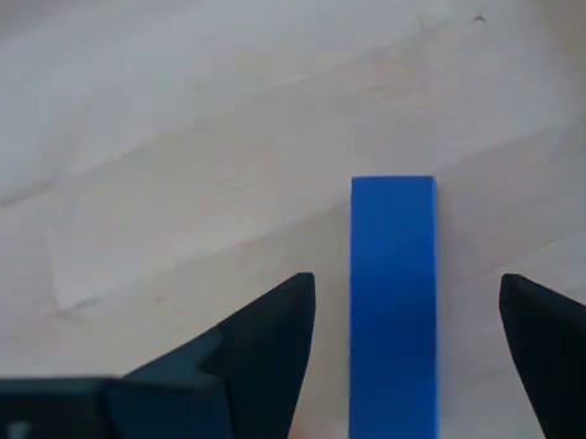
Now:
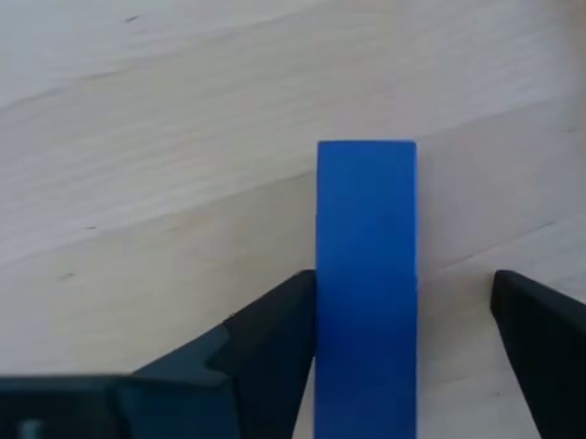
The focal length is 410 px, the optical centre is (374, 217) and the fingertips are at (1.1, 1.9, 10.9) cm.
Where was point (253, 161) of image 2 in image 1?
[302, 196]
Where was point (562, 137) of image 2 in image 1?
[566, 159]
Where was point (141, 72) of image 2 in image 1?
[208, 126]
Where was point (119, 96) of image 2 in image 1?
[192, 148]
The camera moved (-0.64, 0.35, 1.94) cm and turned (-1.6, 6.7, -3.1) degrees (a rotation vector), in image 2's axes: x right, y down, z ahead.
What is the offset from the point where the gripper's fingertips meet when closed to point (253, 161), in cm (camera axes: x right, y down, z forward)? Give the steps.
Same point in image 1: (302, 196)
Lens distortion: small
Without the rotation = (302, 196) rotated by (1.6, -6.7, 3.1) degrees = (253, 178)
Disparity in y = 178 − 161 = 17 px
Pixels from centre = 178 − 217 = -39 px
Depth = (focal length × move down − pixels from centre × move ahead) / disparity = (410 × 0.35 − (-39) × 1.94) / 17 = (143.5 − (-75.66)) / 17 = 219.16 / 17 = 12.9 cm
Right of the camera = (x − centre x) × depth / focal length = (253 − 374) × 12.9 / 410 = -3.8 cm
Down from the camera = (y − centre y) × depth / focal length = (161 − 217) × 12.9 / 410 = -1.8 cm
Offset = (right, down, depth) − fingertips = (-3.8, -1.8, 12.9) − (1.1, 1.9, 10.9) = (-4.9, -3.7, 2.0) cm
Would the fingertips close on that exact spot? no
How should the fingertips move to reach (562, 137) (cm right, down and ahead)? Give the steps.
Same point in image 1: (566, 159)
Lens distortion: small
Without the rotation = (566, 159) rotated by (1.6, -6.7, 3.1) degrees = (514, 159)
Disparity in x = 514 − 562 = -48 px
Pixels from centre = 514 − 374 = 140 px
Depth = (focal length × move right − pixels from centre × move ahead) / disparity = (410 × (-0.64) − 140 × 1.94) / (-48) = (-262.4 − 271.6) / (-48) = -534 / (-48) = 11.1 cm
Right of the camera = (x − centre x) × depth / focal length = (562 − 374) × 11.1 / 410 = 5.1 cm
Down from the camera = (y − centre y) × depth / focal length = (137 − 217) × 11.1 / 410 = -2.2 cm
Offset = (right, down, depth) − fingertips = (5.1, -2.2, 11.1) − (1.1, 1.9, 10.9) = (4.0, -4.1, 0.2) cm
Would the fingertips close on that exact spot? no
